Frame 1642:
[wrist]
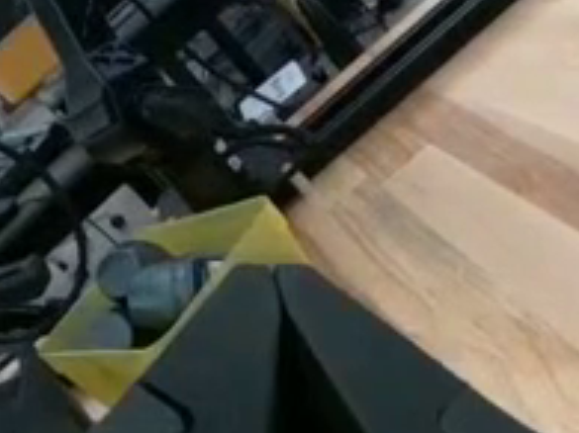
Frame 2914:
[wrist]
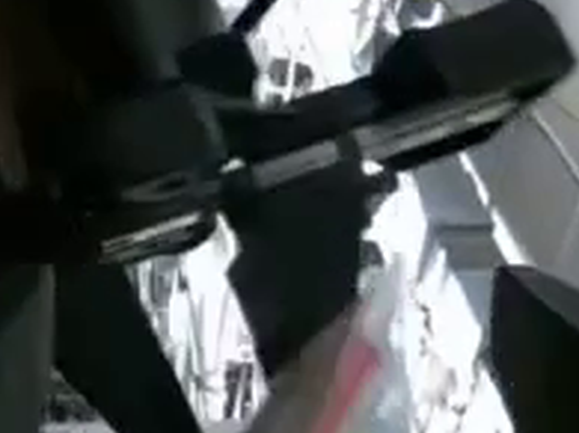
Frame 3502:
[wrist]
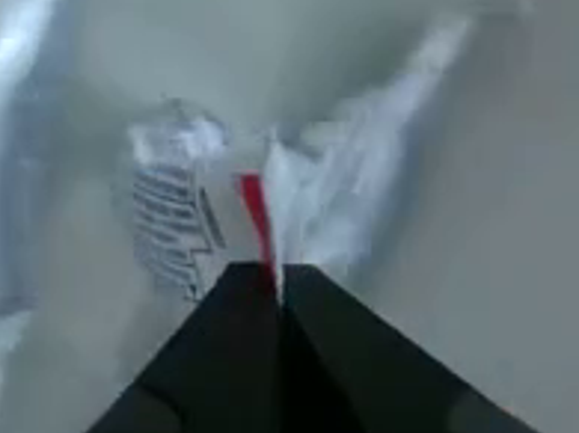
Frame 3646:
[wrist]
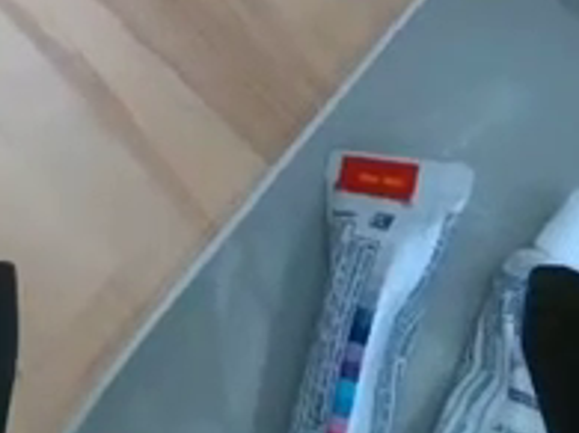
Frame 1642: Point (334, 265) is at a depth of 63.1 cm.
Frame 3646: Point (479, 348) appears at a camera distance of 25.1 cm.
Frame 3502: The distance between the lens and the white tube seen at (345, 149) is 18.8 cm.
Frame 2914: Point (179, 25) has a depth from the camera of 19.3 cm.
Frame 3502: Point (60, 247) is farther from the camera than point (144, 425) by 12.1 cm.
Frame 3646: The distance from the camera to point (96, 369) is 23.0 cm.
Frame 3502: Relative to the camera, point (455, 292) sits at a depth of 18.6 cm.
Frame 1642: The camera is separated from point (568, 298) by 44.4 cm.
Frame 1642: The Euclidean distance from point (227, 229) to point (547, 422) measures 28.1 cm.
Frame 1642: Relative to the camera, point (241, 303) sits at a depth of 9.3 cm.
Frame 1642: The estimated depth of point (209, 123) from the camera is 75.2 cm.
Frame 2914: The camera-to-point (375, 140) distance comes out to 20.5 cm.
